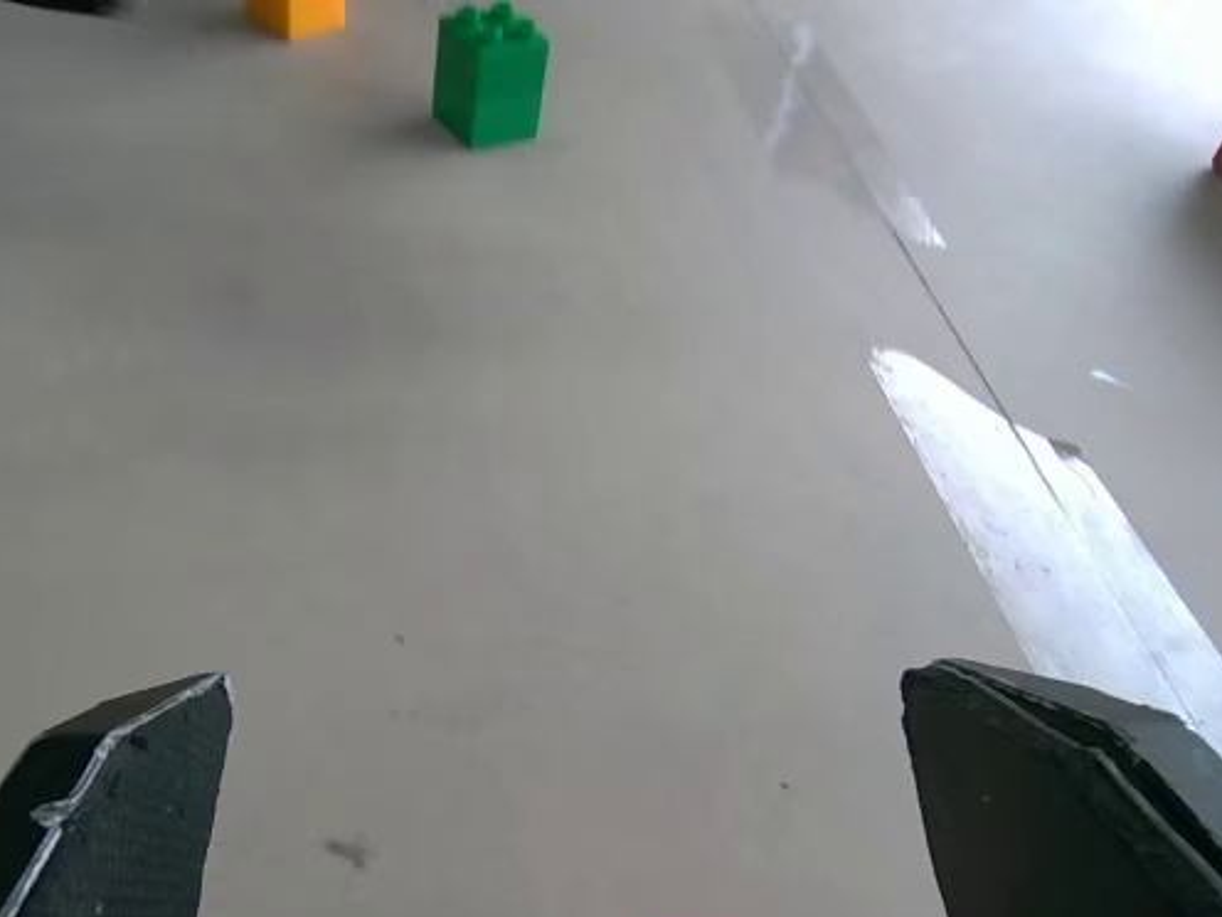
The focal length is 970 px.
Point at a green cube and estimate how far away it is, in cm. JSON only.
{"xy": [493, 50], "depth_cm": 34.3}
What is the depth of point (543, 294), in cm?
31.3
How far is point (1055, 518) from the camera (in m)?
0.275
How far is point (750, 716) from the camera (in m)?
0.221
